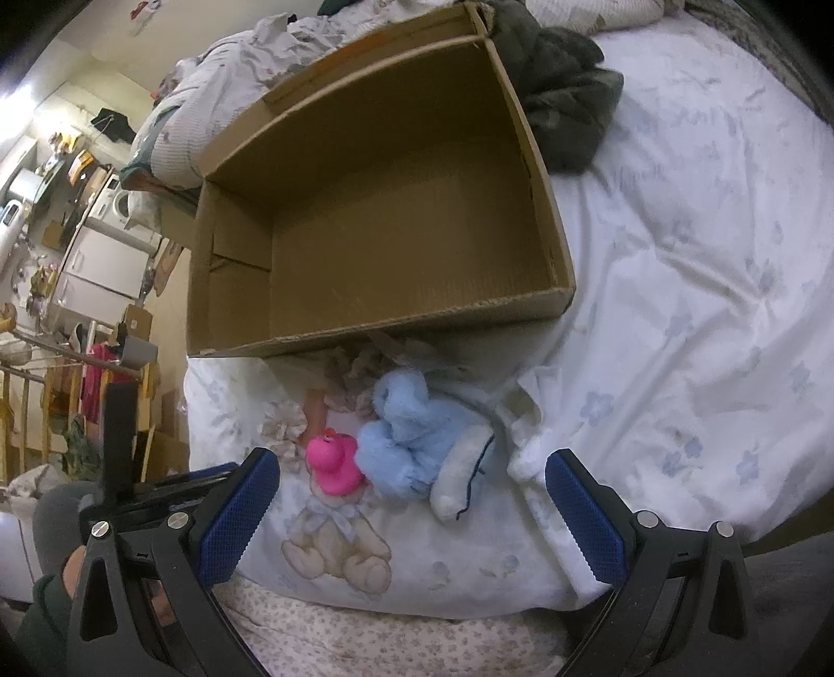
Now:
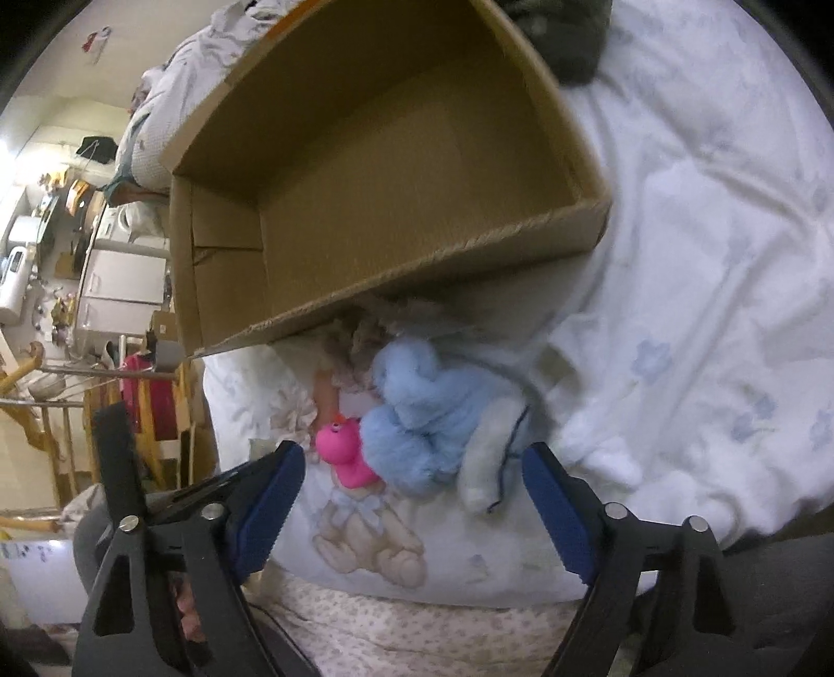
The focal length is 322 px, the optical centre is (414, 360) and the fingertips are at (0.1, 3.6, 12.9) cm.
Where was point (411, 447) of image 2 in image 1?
[397, 458]
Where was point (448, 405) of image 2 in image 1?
[434, 426]
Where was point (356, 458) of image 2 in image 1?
[341, 467]
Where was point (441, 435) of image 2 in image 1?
[423, 451]
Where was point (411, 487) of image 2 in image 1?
[395, 491]
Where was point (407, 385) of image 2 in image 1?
[406, 403]
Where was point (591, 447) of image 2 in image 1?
[542, 466]
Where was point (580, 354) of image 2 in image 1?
[540, 396]
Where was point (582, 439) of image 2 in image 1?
[536, 459]
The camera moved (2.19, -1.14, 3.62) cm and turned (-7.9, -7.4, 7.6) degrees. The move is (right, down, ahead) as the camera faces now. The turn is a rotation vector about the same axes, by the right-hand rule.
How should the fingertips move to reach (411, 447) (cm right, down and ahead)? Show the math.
In image 1: (397, 458)
Lens distortion: small
Without the rotation = (397, 458) rotated by (7.9, 7.4, -7.6) degrees = (448, 410)
Parallax in x = 448 - 411 = 37 px
Pixels from centre = 448 - 414 = 34 px
Depth = (focal length · move right - pixels from centre · move ahead) / parallax = (322 · 2.19 - 34 · 3.62) / 37 = (705.18 - 123.08) / 37 = 582.1 / 37 = 15.7 cm
Right of the camera = (x - centre x) · depth / focal length = (411 - 414) · 15.7 / 322 = -0.1 cm
Down from the camera = (y - centre y) · depth / focal length = (447 - 360) · 15.7 / 322 = 4.2 cm
Offset = (right, down, depth) - fingertips = (-0.1, 4.2, 15.7) - (0.1, 3.6, 12.9) = (-0.2, 0.6, 2.8) cm
Is that point where the fingertips would close? no
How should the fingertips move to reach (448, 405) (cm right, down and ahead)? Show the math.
In image 1: (434, 426)
Lens distortion: small
Without the rotation = (434, 426) rotated by (7.9, 7.4, -7.6) degrees = (481, 376)
Parallax in x = 481 - 448 = 33 px
Pixels from centre = 481 - 414 = 67 px
Depth = (focal length · move right - pixels from centre · move ahead) / parallax = (322 · 2.19 - 67 · 3.62) / 33 = (705.18 - 242.54) / 33 = 462.64 / 33 = 14.0 cm
Right of the camera = (x - centre x) · depth / focal length = (448 - 414) · 14.0 / 322 = 1.5 cm
Down from the camera = (y - centre y) · depth / focal length = (405 - 360) · 14.0 / 322 = 2.0 cm
Offset = (right, down, depth) - fingertips = (1.5, 2.0, 14.0) - (0.1, 3.6, 12.9) = (1.4, -1.6, 1.1) cm
Is that point where the fingertips would close? maybe
